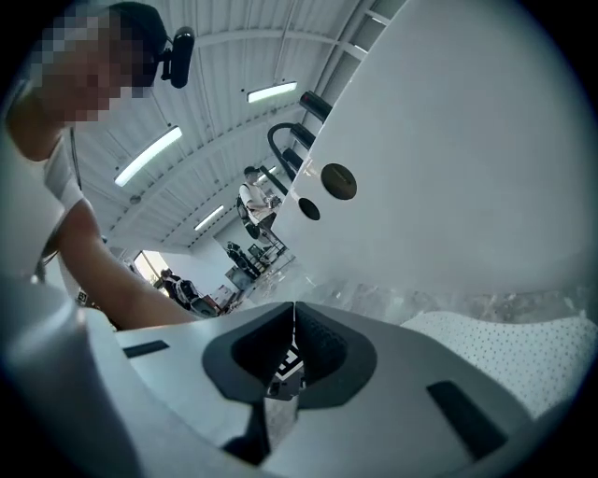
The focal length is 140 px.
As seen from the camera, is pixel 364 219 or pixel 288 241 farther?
pixel 288 241

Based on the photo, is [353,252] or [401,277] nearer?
[401,277]

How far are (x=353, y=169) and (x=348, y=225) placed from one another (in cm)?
19.4

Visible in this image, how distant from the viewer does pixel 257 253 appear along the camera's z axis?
5.434m

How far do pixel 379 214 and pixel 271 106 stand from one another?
12.915 ft

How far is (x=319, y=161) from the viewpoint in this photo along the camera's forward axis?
335 millimetres

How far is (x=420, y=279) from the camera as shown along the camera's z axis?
0.339 meters

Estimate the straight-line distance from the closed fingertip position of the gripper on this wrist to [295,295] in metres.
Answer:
1.213

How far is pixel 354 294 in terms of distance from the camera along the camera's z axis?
0.654 meters

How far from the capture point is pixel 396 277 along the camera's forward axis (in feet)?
1.380

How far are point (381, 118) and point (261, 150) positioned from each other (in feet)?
15.768

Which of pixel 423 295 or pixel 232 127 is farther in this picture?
pixel 232 127

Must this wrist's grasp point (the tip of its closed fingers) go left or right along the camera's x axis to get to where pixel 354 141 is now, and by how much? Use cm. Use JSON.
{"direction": "right", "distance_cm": 11.8}

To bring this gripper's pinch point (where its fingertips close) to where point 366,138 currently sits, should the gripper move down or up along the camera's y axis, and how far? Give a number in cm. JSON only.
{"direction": "up", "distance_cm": 22.9}

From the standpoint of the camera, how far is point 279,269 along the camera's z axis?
2.927 m

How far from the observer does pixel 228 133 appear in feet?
8.141

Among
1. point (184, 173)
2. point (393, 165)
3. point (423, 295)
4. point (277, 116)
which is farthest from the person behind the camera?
point (277, 116)

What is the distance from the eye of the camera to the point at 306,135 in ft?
1.095

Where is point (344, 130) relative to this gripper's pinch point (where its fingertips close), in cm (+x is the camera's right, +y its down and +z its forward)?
(9.8, -25.8, 12.4)

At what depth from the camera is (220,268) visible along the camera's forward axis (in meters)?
4.711

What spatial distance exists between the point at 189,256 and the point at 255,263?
249.3 centimetres

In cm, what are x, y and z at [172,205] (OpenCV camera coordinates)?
(-315.7, -74.1, 284.2)

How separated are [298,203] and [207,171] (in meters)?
3.654

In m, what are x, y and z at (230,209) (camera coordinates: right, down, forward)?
(-2.610, -0.996, 5.145)

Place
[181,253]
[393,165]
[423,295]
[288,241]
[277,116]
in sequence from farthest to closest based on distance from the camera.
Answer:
[181,253] > [277,116] > [288,241] > [423,295] > [393,165]

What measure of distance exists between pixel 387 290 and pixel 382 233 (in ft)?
1.038

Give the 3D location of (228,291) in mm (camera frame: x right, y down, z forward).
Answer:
(-2400, 1971, 4438)
